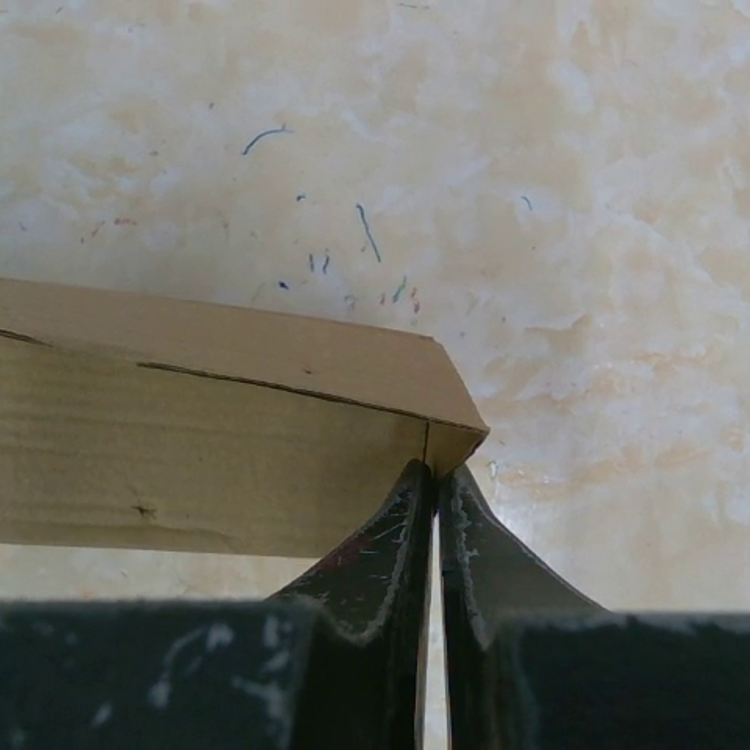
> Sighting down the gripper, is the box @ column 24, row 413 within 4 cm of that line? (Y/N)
N
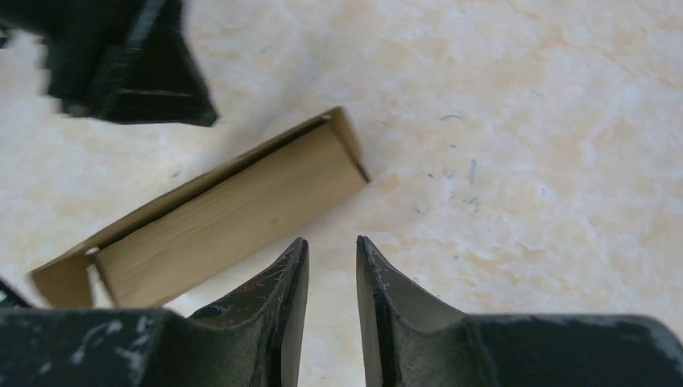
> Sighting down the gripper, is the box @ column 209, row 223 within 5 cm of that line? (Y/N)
N
